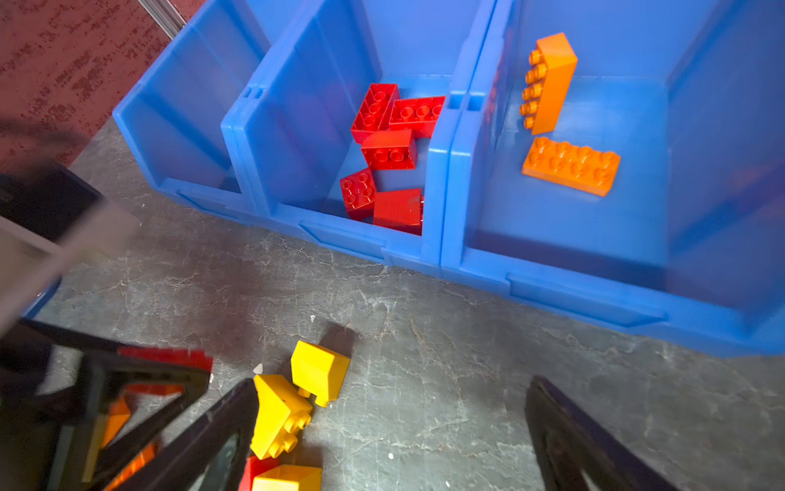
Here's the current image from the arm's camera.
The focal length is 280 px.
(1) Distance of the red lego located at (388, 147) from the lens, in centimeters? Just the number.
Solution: 25.2
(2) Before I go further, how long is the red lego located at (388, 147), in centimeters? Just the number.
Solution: 5.1
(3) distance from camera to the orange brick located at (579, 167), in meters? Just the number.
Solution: 0.216
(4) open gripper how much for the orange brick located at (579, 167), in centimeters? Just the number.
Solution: 3.4
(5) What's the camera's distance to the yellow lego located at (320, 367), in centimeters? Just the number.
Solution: 19.2
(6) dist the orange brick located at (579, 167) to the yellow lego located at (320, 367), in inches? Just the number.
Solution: 9.4
